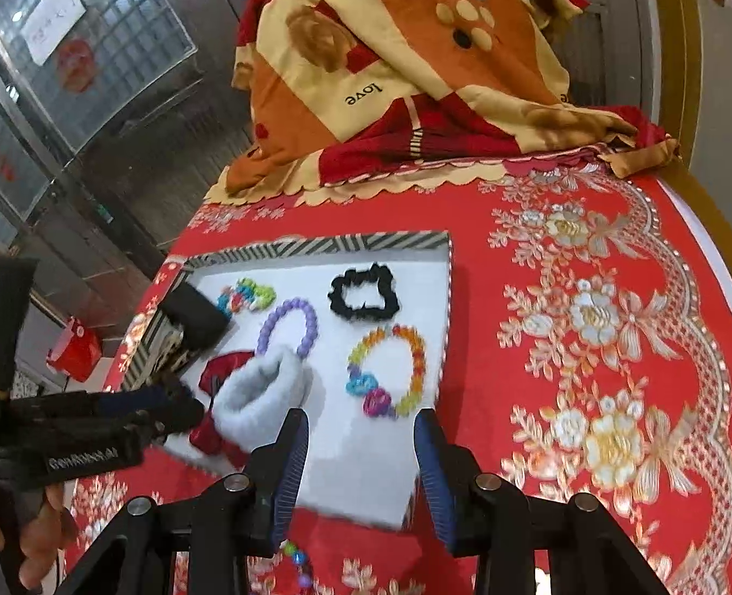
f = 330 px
(1) Give the depth of the spot at x=501, y=78 relative to the camera. Measure in inches. A rough figure will do. Format: JSON
Solution: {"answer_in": 15}
(2) does the spot at x=336, y=269 exceed 31 in in distance from the camera
Format: JSON
Solution: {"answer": false}
(3) Quick one: depth of the spot at x=276, y=197? Measure in inches. A rough figure will do. Format: JSON
Solution: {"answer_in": 19}
(4) The spot at x=609, y=427: more than 3 in from the lens or not? Format: JSON
Solution: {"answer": true}
(5) Tell me how far into the scene the spot at x=322, y=201 sits, measured from the camera. Measure in inches. A rough figure will do. Format: JSON
Solution: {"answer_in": 17}
(6) Tell me how far into the scene the spot at x=201, y=178 sits, measured from the camera. Measure in inches. A rough figure will do. Format: JSON
Solution: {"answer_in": 33}
(7) Depth to the spot at x=155, y=135, please. Measure in inches. A rough figure will do. Format: JSON
Solution: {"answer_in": 28}
